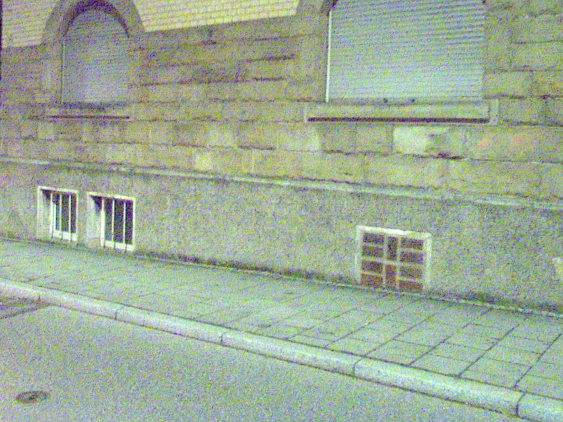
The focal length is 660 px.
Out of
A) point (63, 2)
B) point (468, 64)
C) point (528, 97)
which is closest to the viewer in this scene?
point (528, 97)

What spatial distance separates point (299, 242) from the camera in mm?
7246

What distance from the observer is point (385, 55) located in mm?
6819

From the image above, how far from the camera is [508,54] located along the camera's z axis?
5.99 metres

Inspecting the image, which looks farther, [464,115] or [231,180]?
[231,180]

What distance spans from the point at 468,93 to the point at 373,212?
4.60ft

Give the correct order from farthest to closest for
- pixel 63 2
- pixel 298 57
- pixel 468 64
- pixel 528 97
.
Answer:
1. pixel 63 2
2. pixel 298 57
3. pixel 468 64
4. pixel 528 97

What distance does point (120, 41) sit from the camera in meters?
8.98

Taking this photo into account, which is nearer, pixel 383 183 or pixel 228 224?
pixel 383 183

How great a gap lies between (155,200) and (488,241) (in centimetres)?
410

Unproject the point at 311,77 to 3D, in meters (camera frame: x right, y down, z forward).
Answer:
(0.31, -1.39, 7.05)

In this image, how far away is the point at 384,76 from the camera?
685 centimetres

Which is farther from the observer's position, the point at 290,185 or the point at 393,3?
the point at 290,185

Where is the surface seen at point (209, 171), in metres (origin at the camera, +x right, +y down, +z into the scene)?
(-0.87, -0.46, 7.92)

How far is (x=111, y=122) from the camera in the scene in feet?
29.0

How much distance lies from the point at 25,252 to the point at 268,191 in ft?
12.4

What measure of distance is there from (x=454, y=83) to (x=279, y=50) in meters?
1.88

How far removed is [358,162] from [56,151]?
4.94 meters

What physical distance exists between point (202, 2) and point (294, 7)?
1.33 metres

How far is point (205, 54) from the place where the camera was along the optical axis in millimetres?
7819

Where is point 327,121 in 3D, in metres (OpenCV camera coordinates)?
(0.47, -0.92, 7.04)

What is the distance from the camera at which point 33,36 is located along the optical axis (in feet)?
31.8

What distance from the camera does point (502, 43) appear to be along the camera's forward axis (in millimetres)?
5987
